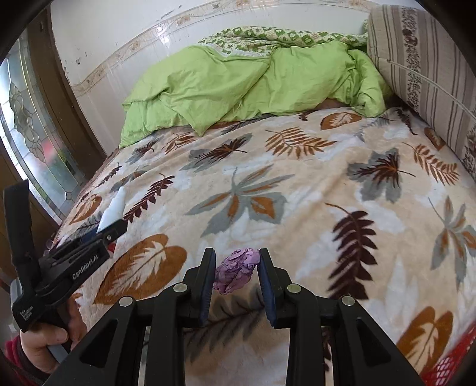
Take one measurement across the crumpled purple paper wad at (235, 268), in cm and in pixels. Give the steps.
Real size ≈ 2.5 cm
Edge pixels: (224, 258), (249, 281)
Apparent size = √((249 - 224)² + (281 - 258)²) = 34 px
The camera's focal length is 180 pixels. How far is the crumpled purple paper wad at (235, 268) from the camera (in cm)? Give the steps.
Distance from the camera = focal length · real size / apparent size = 180 · 2.5 / 34 = 13.2 cm
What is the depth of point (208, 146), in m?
0.447
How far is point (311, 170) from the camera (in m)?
0.287
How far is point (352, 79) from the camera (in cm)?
42.0
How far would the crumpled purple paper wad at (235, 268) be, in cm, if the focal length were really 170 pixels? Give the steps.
Distance from the camera = focal length · real size / apparent size = 170 · 2.5 / 34 = 12.5 cm
